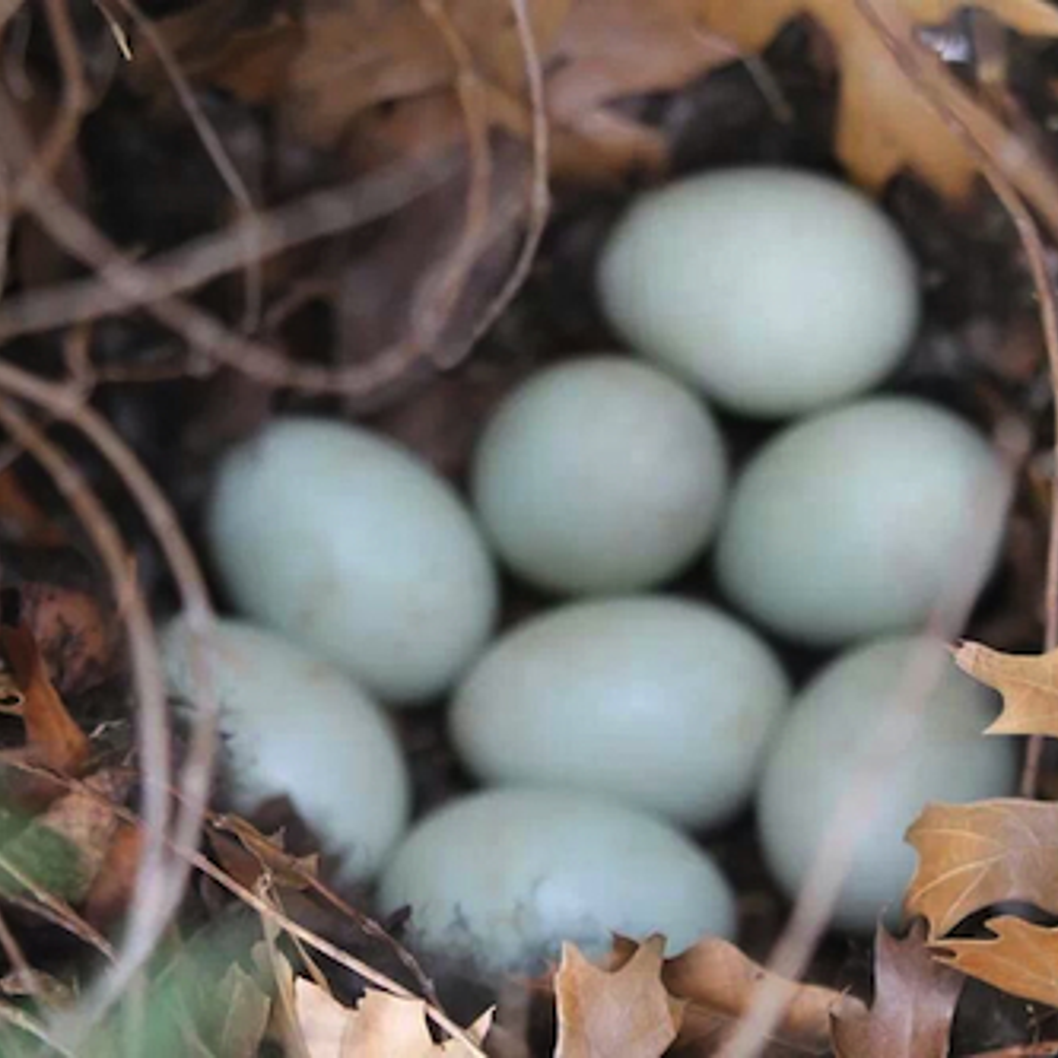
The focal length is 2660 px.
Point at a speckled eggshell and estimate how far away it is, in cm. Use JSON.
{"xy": [548, 881], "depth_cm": 43.8}
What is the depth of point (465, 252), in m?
0.506
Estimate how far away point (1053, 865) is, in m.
0.416
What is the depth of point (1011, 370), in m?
0.508
